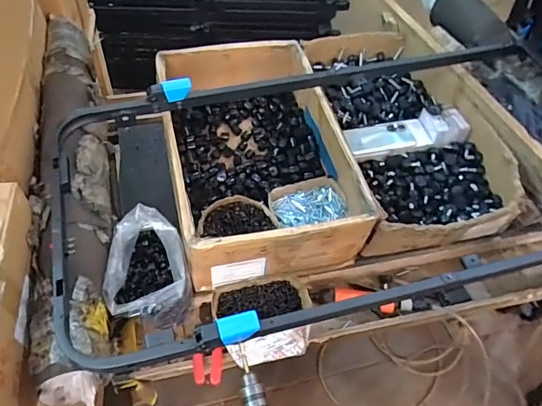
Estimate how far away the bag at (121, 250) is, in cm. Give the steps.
Endpoints: (147, 205), (147, 322)
Real size ≈ 21.0 cm
Size in the image = 322 - 205 = 117 px
Focal length ≈ 450 px
Depth = focal length · real size / size in the image = 450 · 21.0 / 117 = 80.8 cm
